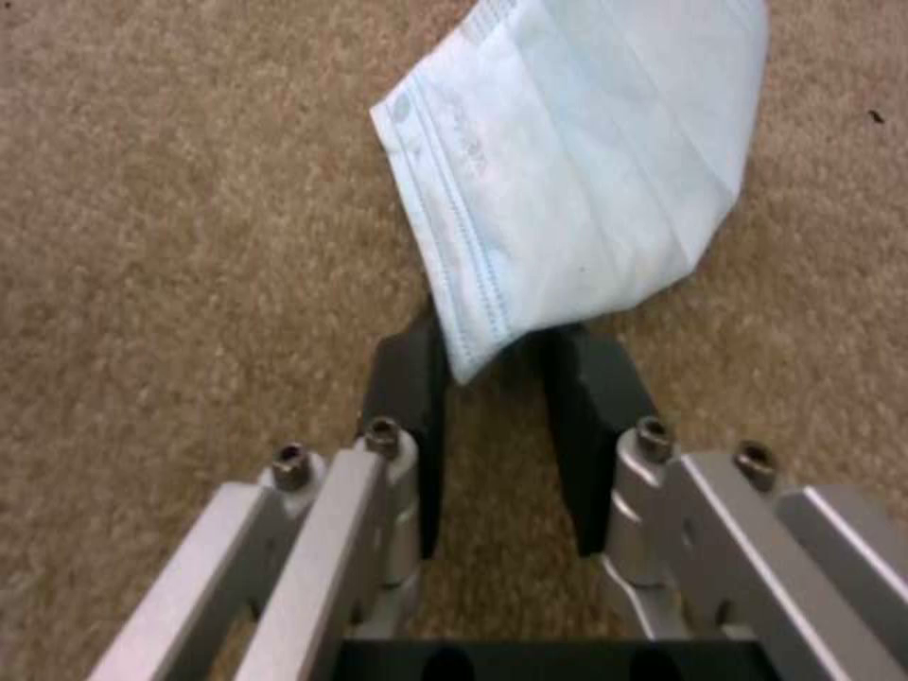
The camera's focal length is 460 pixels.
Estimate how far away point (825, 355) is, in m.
0.132
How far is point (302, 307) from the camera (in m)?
0.126
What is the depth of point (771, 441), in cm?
12.0
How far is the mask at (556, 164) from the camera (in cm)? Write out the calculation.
Physical span ≈ 9.8 cm
Edges: (406, 213), (758, 101)
Apparent span = √((758 − 406)² + (213 − 101)²) = 369 px
Depth = focal length × physical span ÷ apparent span = 460 × 9.8 ÷ 369 = 12.2 cm
